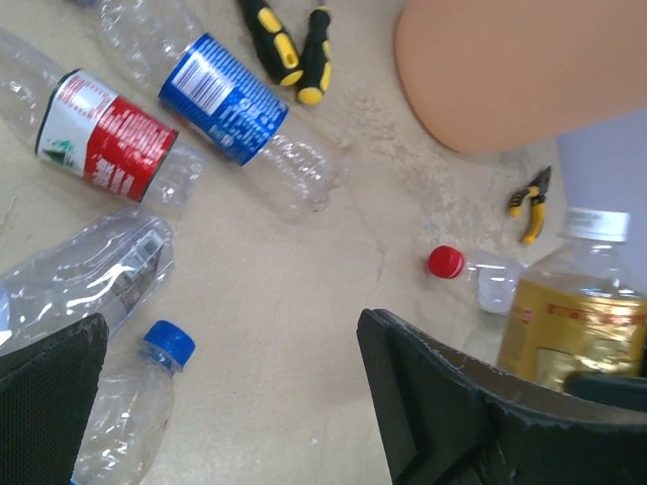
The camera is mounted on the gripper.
(1) width of the red cap @ (445, 263) (centimetres)?
Solution: Around 3.4 centimetres across.
(2) Checking: how far is the red cap @ (445, 263) from my camera right now (centimetres)?
Solution: About 42.7 centimetres from the camera.
